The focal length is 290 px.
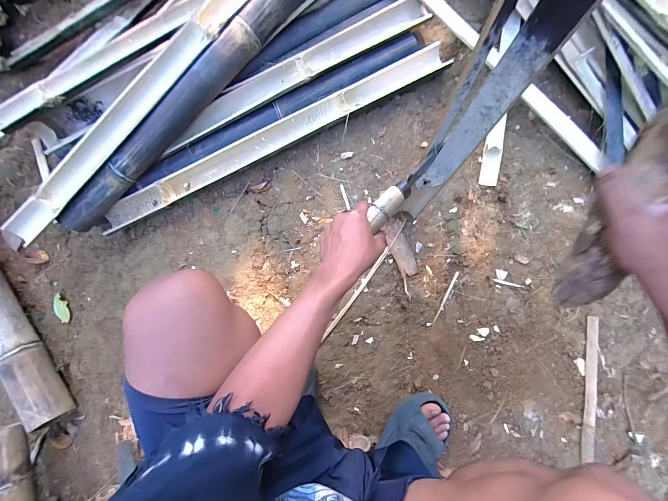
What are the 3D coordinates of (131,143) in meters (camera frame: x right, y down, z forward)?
(-0.441, -0.234, 0.634)

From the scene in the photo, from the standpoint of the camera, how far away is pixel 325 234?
423 mm

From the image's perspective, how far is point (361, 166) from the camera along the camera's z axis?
68.3cm

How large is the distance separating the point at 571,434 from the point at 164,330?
30.89 inches

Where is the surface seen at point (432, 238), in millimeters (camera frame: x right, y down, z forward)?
(221, -26, 651)

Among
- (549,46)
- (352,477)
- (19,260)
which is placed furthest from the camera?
(19,260)

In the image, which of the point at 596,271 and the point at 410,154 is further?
the point at 410,154

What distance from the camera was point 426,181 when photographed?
499 millimetres

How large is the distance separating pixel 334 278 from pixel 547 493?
269 millimetres

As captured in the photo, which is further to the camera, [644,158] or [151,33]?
[151,33]

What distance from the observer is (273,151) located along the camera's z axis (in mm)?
706

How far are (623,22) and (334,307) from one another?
77.9cm

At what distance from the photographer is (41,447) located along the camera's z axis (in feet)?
2.457

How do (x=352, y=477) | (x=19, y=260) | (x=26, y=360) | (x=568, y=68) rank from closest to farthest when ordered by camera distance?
(x=352, y=477) → (x=568, y=68) → (x=26, y=360) → (x=19, y=260)

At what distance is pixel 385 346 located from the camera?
0.641 meters

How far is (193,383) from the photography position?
0.304m

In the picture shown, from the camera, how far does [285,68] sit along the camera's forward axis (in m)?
0.676

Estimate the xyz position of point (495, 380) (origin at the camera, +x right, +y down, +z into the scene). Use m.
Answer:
(0.342, 0.275, 0.617)

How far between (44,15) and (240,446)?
4.095 feet

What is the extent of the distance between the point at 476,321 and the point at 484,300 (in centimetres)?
4.8

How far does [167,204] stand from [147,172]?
0.303 ft

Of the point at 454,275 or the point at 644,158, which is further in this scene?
the point at 454,275

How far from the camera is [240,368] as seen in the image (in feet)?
1.029
